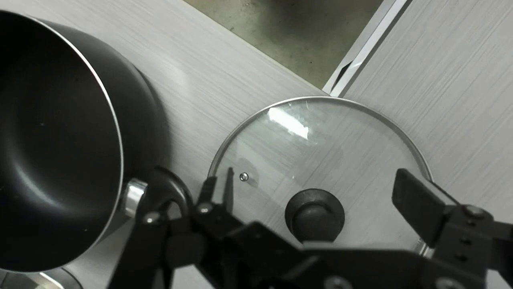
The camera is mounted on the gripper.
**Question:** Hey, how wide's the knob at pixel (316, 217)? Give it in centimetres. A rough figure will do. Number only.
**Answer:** 6

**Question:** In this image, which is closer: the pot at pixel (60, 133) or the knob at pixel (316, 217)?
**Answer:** knob

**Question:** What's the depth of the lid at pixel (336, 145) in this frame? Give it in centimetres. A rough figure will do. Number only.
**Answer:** 31

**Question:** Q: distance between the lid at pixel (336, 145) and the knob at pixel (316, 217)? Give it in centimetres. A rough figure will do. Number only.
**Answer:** 8

